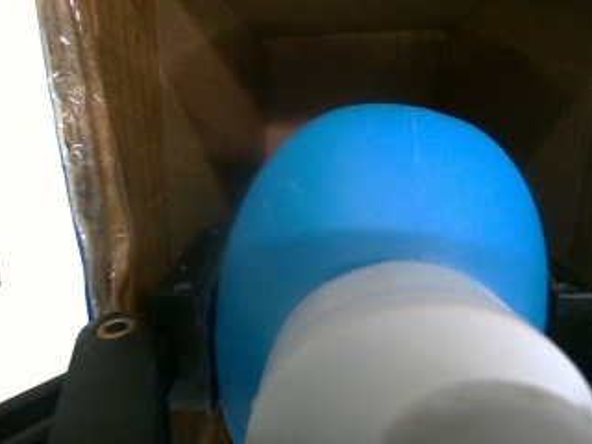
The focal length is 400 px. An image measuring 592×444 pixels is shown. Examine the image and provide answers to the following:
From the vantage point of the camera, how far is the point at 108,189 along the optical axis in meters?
0.065

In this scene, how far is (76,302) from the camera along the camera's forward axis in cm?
27.5

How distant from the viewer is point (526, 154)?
11.4cm

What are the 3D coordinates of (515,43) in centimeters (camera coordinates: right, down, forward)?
(6.3, -5.1, 11.1)

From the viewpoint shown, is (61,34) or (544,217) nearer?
(61,34)

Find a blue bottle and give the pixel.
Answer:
(385, 206)

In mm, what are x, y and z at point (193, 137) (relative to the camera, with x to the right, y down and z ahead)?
(-26, -21, 103)

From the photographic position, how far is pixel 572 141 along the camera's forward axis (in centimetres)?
9.2

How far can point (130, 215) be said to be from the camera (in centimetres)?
7.1

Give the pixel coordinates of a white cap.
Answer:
(426, 370)

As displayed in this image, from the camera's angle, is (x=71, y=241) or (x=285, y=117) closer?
(x=285, y=117)

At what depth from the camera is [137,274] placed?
0.220ft

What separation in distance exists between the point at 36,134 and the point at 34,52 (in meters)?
0.047

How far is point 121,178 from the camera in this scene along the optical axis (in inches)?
2.67

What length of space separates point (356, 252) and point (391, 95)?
16.4cm

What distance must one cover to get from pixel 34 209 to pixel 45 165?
0.101 ft

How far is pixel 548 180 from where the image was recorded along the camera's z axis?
102mm

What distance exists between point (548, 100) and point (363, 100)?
0.120 metres

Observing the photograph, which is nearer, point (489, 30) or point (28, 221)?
point (489, 30)
